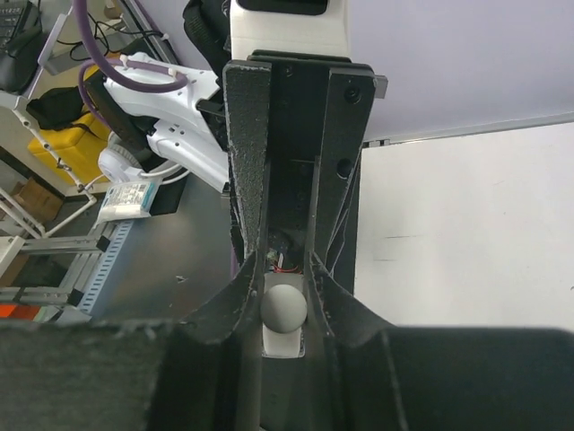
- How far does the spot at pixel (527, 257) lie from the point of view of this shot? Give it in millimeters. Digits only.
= 466
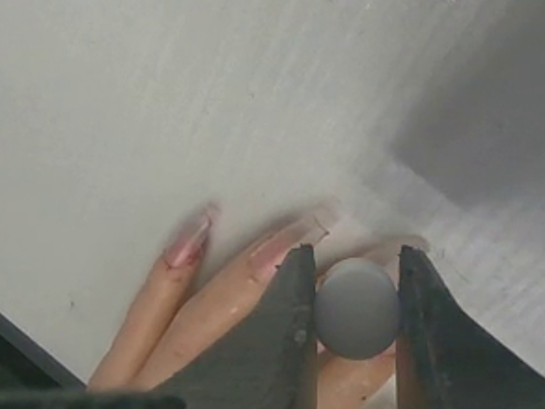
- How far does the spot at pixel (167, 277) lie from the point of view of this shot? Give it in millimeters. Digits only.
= 205
